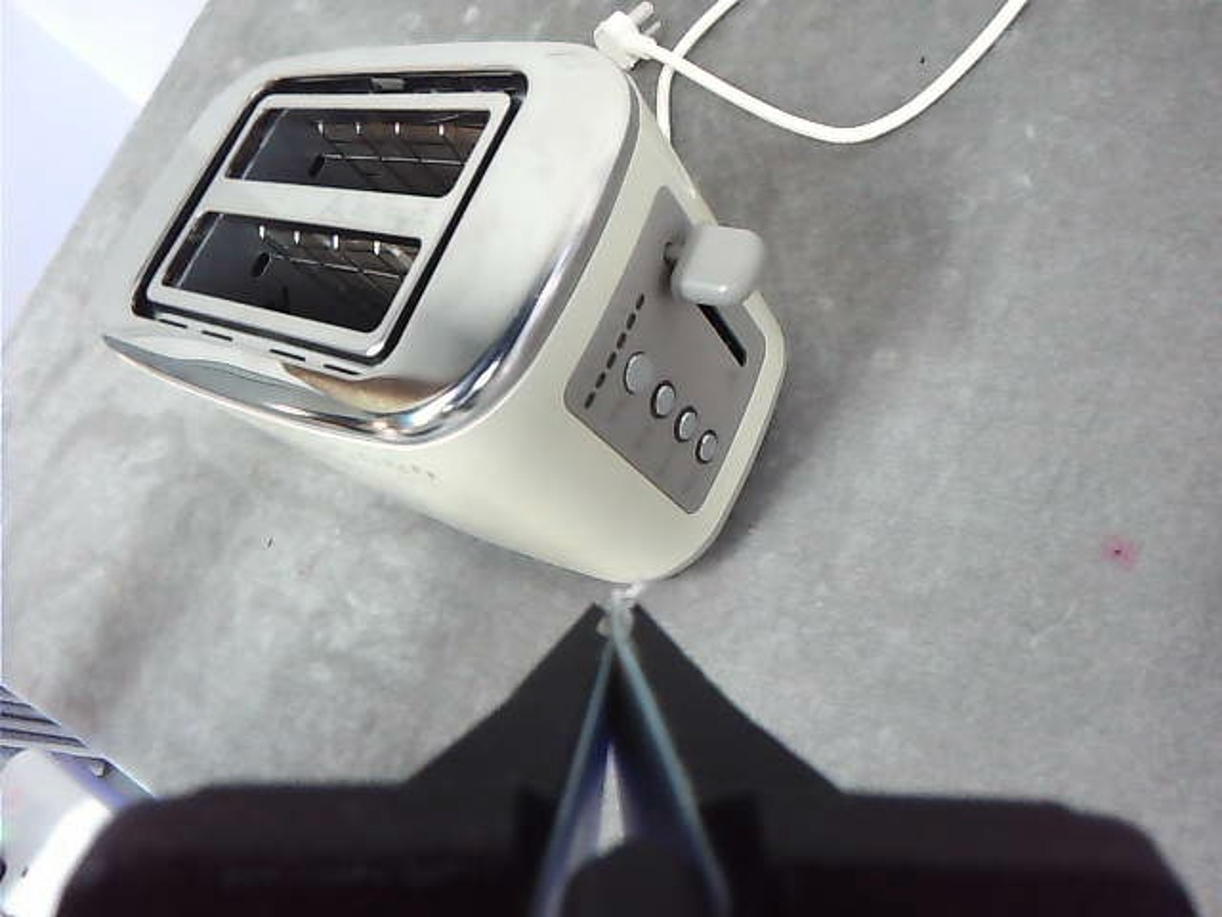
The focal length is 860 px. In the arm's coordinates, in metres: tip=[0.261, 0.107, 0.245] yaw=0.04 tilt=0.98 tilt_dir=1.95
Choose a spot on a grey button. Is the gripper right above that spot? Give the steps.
Grey button: pixel (716, 262)
Going straight down, the gripper lands at: (901, 820)
Error right in the picture ≈ -0.011 m
Error up in the picture ≈ 0.156 m
Picture right, in the arm's axes = (cos(yaw), sin(yaw)) = (cos(0.04), sin(0.04)) = (0.999, 0.040)
Picture up, in the arm's axes = (-sin(yaw), cos(yaw)) = (-0.040, 0.999)
Move = error right × picture right + error up × picture up = -0.011 × (0.999, 0.040) + 0.156 × (-0.040, 0.999) = (-0.017, 0.155) m
Target = tip + move = (0.261, 0.107) + (-0.017, 0.155) = (0.244, 0.262) m
Distance to move = √((-0.017)² + 0.155²) = 0.156 m
Lined up (within 0.02 m)? 0.156 ≥ 0.02, so no
